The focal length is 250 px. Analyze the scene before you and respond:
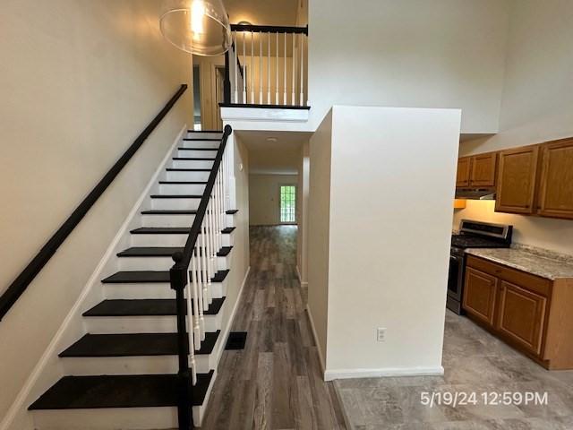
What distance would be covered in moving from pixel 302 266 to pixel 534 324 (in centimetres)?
286

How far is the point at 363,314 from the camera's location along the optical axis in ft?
6.72

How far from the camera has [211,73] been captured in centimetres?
606

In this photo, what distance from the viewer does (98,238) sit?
2111mm

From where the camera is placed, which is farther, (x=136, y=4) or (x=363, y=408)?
(x=136, y=4)

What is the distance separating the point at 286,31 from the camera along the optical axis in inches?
123

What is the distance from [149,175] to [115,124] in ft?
2.44

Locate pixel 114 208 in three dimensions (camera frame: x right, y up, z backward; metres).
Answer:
(-1.62, 0.06, -2.32)

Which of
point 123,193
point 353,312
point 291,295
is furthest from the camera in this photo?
point 291,295

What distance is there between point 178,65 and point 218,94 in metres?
2.34

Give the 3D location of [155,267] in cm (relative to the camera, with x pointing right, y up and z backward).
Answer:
(-127, -51, -239)

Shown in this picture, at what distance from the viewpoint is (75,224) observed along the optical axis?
1.78 m

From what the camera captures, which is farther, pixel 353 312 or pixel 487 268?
pixel 487 268

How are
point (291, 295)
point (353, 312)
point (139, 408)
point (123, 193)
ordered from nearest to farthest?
1. point (139, 408)
2. point (353, 312)
3. point (123, 193)
4. point (291, 295)

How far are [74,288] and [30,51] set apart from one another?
1.59 meters

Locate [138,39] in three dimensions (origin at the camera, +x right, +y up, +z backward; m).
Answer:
(-1.65, 1.95, -2.74)

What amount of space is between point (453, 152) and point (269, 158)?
13.5 ft

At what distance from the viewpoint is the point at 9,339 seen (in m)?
1.37

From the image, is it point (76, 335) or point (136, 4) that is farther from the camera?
point (136, 4)

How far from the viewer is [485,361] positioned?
2.32 meters

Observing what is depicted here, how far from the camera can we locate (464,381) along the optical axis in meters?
2.06

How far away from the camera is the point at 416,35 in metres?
3.15

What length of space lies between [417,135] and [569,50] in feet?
7.22
